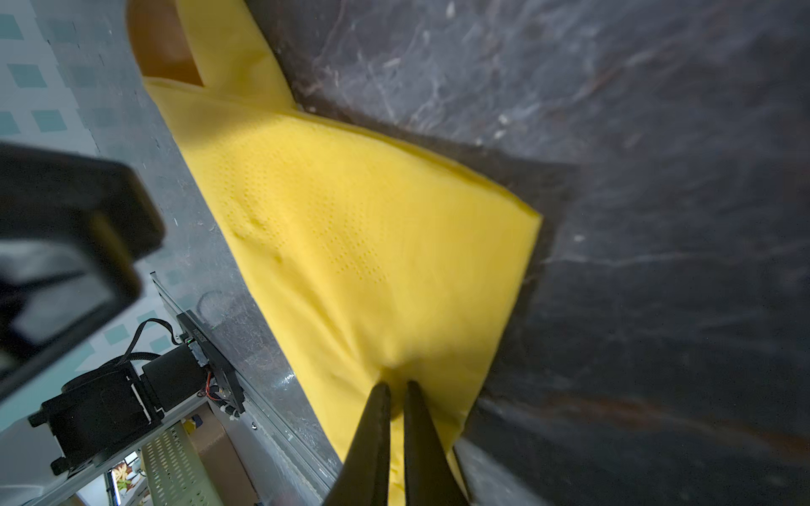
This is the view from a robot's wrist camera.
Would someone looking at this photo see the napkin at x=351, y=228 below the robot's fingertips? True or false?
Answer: false
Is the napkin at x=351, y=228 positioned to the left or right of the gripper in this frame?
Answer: left
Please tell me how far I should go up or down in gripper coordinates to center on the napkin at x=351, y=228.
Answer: up by 5.6 cm
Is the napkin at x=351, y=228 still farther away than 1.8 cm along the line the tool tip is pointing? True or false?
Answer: false
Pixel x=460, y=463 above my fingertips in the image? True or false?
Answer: false
